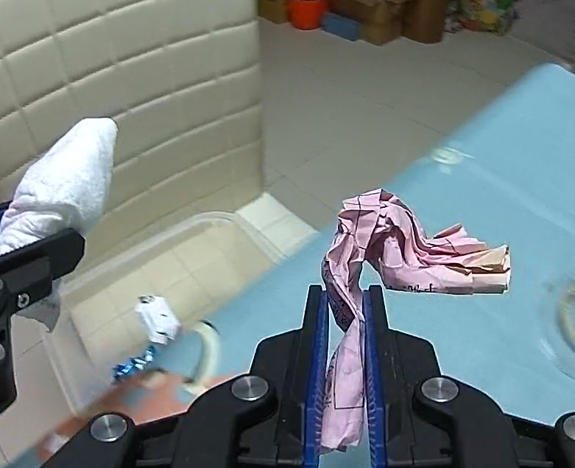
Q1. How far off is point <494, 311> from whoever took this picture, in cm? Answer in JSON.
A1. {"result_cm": 26.7}

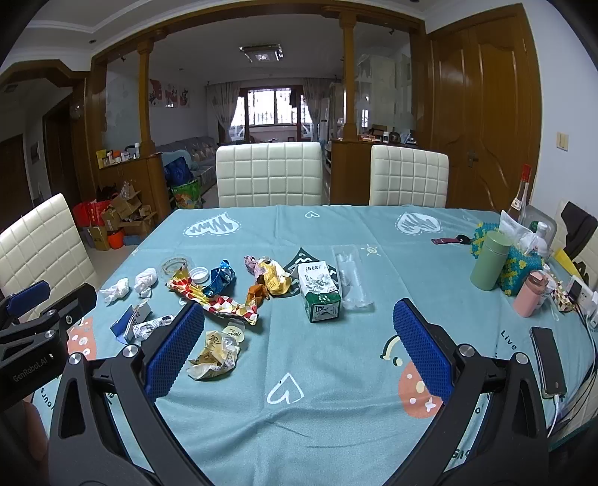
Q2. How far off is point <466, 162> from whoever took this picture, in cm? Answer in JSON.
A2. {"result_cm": 133.4}

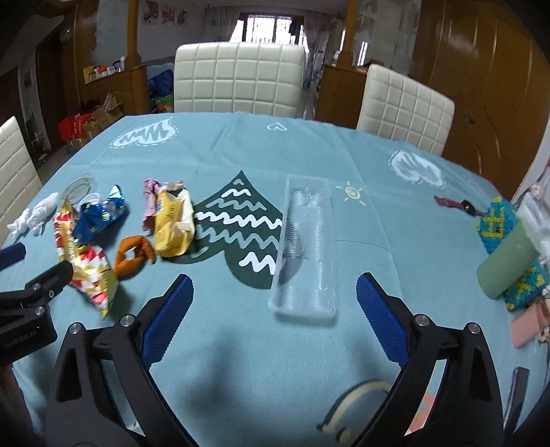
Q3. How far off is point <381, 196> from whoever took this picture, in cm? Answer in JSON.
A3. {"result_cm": 29.2}

